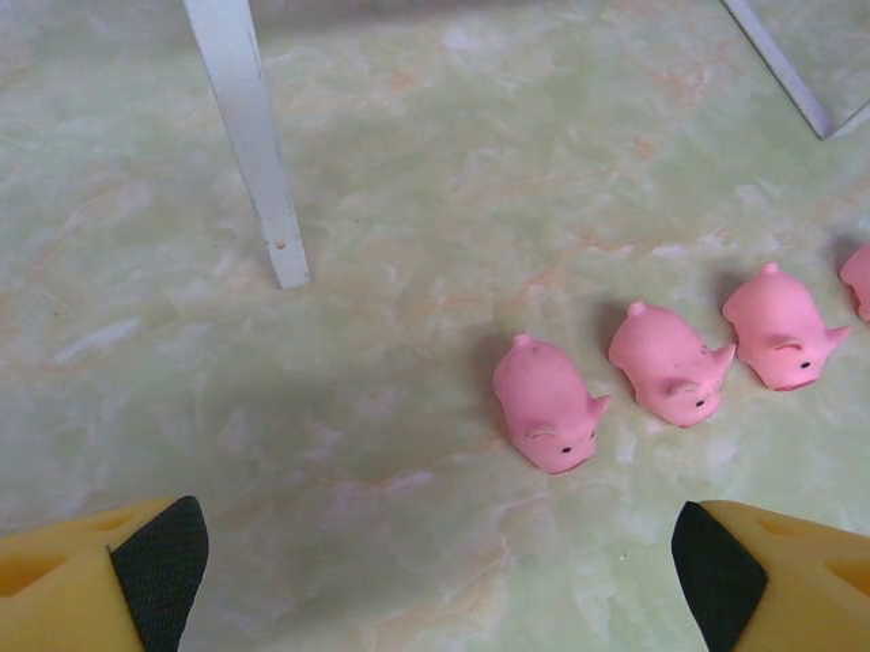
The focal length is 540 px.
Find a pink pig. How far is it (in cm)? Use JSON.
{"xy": [551, 410], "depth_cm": 17.8}
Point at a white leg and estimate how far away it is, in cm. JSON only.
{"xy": [222, 23], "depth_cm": 10.5}
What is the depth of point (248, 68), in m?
0.116
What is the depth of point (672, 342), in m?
0.193
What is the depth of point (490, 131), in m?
0.252
